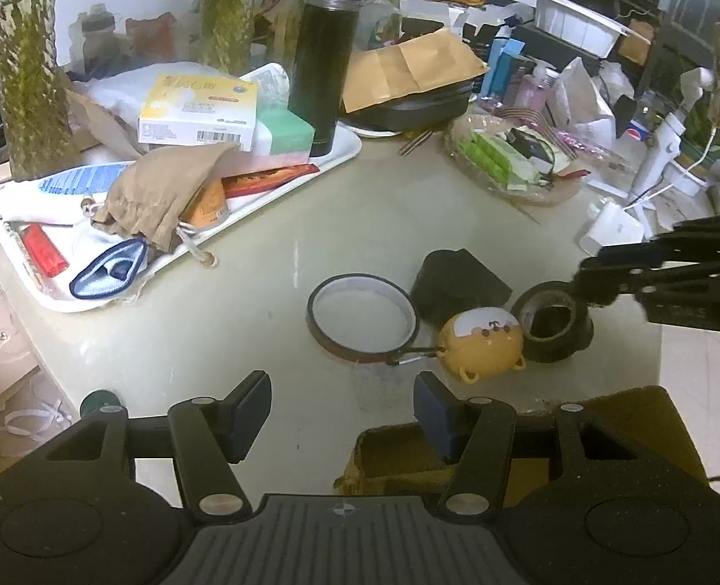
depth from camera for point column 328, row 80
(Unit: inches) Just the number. 17.1
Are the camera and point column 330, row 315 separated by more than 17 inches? No.
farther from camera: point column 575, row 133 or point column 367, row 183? point column 575, row 133
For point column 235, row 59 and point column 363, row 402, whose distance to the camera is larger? point column 235, row 59
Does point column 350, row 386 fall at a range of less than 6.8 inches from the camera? No.
